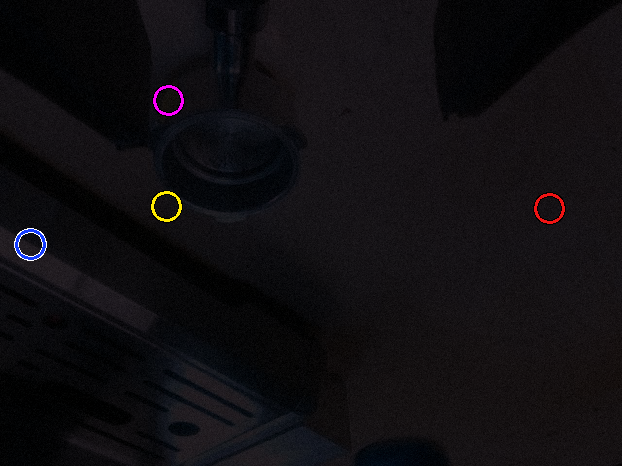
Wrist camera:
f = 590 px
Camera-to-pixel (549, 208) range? 31.8cm
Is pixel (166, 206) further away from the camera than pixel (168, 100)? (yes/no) yes
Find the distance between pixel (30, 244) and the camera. 25.3cm
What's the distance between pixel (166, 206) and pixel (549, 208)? 20.2cm
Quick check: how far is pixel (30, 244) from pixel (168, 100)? 8.6cm
